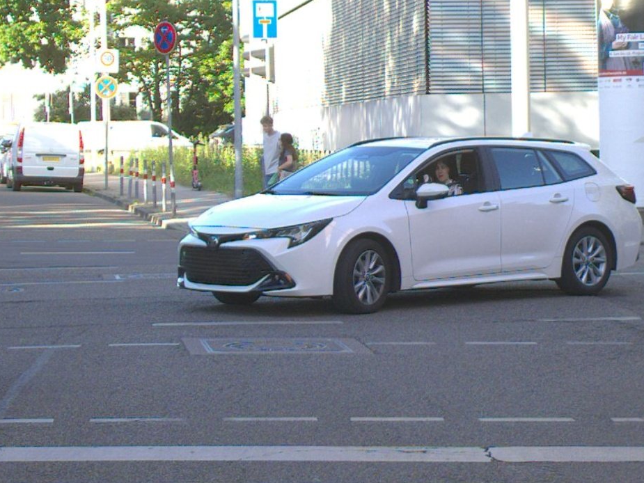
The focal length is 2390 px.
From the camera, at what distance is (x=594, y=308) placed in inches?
785

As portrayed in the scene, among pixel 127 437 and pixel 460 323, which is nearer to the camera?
pixel 127 437

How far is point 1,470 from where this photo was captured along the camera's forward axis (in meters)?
11.0

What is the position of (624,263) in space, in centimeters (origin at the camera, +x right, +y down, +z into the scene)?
(272, 20, 2143)

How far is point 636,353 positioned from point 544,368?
1130mm

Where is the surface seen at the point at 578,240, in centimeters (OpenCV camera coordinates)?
(226, -1, 2096)

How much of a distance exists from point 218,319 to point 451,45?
28294 mm

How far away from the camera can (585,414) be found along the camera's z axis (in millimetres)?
13212

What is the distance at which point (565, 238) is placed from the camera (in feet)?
68.5

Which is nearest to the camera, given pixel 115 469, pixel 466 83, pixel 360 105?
pixel 115 469

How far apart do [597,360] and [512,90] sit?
102 ft

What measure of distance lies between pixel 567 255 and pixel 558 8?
26.8m

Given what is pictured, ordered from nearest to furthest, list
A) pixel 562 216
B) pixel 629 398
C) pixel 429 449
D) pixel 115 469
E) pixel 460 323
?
1. pixel 115 469
2. pixel 429 449
3. pixel 629 398
4. pixel 460 323
5. pixel 562 216

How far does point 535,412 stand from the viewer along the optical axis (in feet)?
43.6

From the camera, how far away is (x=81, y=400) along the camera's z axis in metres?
13.6

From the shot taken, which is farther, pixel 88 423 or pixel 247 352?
pixel 247 352

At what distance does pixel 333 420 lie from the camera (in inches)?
502

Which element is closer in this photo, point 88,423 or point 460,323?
point 88,423

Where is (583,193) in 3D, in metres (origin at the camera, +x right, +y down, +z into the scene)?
(2.31, -0.43, 21.02)

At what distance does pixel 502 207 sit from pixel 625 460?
8.97m

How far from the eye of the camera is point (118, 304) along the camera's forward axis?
20.9 m

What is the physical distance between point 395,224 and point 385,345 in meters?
2.84

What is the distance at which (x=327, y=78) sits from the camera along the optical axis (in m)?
71.1
